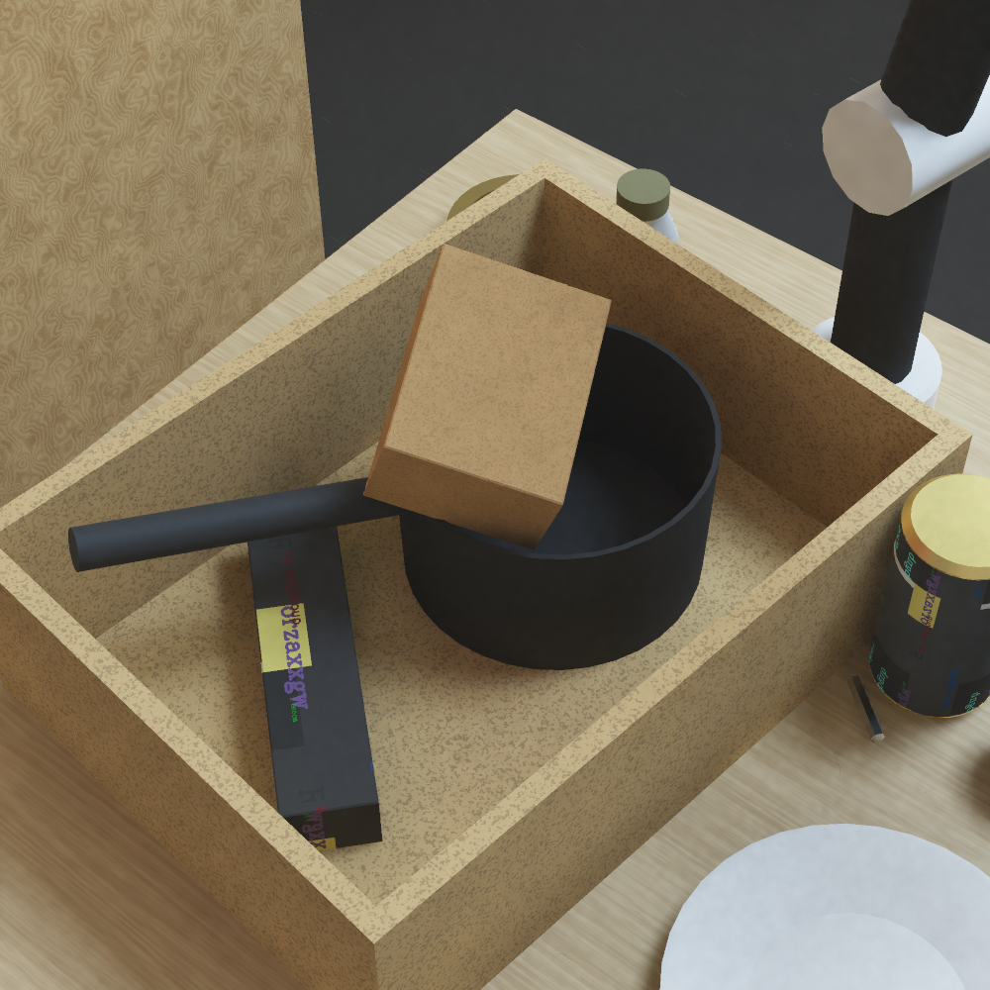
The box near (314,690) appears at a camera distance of 98 cm.
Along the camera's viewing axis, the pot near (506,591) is 99 cm out.
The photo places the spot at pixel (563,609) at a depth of 99 cm.
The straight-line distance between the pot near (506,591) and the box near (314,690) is 11 cm.
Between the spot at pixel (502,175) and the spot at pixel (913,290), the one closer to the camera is the spot at pixel (913,290).
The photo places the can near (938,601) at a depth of 95 cm.
